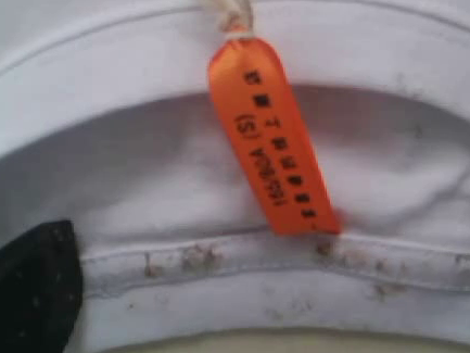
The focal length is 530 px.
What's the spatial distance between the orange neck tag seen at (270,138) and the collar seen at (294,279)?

4.3 cm

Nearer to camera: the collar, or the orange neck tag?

The orange neck tag

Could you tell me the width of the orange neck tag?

1.4 cm

